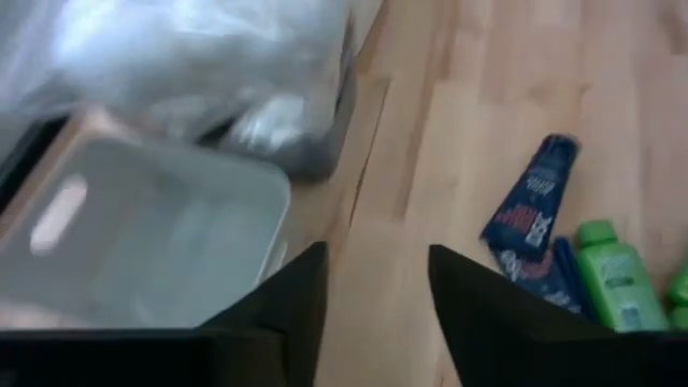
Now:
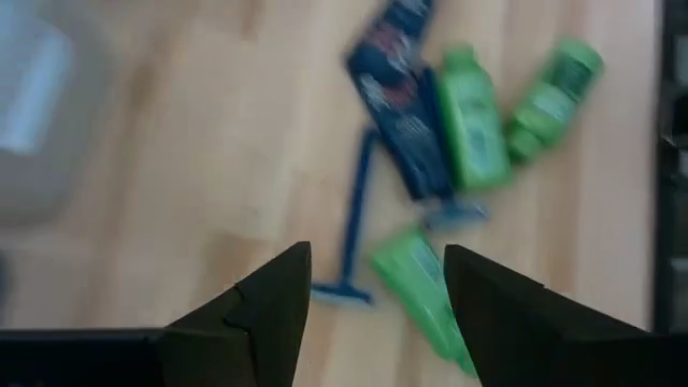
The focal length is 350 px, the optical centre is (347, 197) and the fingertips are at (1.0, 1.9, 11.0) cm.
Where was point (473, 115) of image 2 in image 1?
[622, 291]
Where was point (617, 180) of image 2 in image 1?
out of view
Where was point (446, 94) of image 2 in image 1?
[588, 268]
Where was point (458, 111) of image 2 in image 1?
[603, 286]
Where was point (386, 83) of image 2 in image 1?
[524, 258]
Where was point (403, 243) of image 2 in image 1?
out of view
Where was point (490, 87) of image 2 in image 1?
[638, 262]
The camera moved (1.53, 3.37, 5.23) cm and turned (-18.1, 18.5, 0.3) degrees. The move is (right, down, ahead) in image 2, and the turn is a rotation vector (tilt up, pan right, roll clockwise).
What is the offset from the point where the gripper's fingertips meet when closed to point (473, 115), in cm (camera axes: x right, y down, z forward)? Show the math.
In image 1: (622, 291)
Lens distortion: small
Without the rotation = (622, 291) rotated by (18.1, -18.5, -0.3) degrees = (467, 171)
Shift in y = 171 - 115 = 56 px
Pixels from centre = 171 - 197 = -26 px
Depth = (focal length * move down - pixels from centre * move ahead) / shift = (350 * 3.37 - (-26) * 5.23) / 56 = (1179.5 - (-135.98)) / 56 = 1315.48 / 56 = 23.5 cm
Right of the camera = (x - centre x) * depth / focal length = (473 - 347) * 23.5 / 350 = 8.5 cm
Down from the camera = (y - centre y) * depth / focal length = (115 - 197) * 23.5 / 350 = -5.5 cm
Offset = (right, down, depth) - fingertips = (8.5, -5.5, 23.5) - (1.0, 1.9, 11.0) = (7.5, -7.4, 12.5) cm
If I closed now, would that point be between the fingertips? no
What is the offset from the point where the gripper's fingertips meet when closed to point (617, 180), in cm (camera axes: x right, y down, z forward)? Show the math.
In image 1: out of view, so can't triangulate
Estimated depth ≈ 26.6 cm
Right of the camera ≈ 20.9 cm
Down from the camera ≈ -1.3 cm
Offset = (right, down, depth) - fingertips = (20.9, -1.3, 26.6) - (1.0, 1.9, 11.0) = (19.9, -3.2, 15.6) cm
If I closed now, would that point be between the fingertips? no
